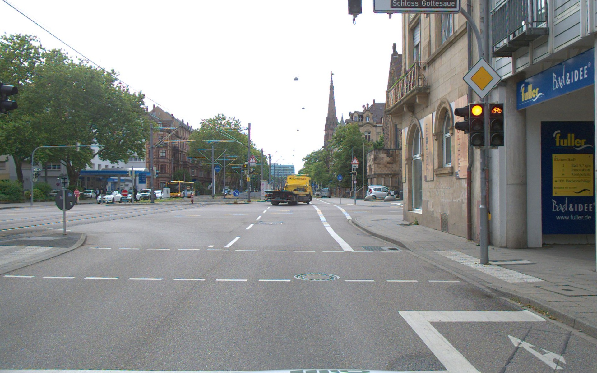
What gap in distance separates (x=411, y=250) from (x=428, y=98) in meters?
7.34

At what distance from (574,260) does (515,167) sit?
9.17 ft

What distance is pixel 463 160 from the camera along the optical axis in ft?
46.9

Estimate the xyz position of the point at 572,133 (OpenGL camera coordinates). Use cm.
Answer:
(663, 118, -1237)

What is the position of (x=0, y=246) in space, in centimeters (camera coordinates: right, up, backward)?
(-718, -141, -1190)

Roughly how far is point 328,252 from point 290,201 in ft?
99.2

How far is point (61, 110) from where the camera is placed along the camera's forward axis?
75.3 metres

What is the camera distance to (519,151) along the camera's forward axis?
12.1 m

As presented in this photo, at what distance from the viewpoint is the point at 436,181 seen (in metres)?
17.1

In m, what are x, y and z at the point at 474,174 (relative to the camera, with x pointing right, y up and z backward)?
(4.57, 0.24, -13.41)

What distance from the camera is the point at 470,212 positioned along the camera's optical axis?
13.6 meters

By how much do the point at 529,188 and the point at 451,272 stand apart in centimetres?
459

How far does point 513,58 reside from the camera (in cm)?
1155

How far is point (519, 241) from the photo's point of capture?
12094 mm

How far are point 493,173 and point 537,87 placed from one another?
7.83 ft

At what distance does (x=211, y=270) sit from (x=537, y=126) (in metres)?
8.58

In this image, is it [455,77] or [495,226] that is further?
[455,77]

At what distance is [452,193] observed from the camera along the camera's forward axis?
50.2ft

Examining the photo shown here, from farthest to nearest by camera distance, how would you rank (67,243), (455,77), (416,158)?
(416,158)
(455,77)
(67,243)

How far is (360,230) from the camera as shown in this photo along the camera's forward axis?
63.5ft

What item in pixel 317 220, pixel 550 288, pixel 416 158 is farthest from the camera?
pixel 317 220

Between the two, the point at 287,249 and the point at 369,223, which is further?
the point at 369,223

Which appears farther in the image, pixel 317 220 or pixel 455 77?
pixel 317 220
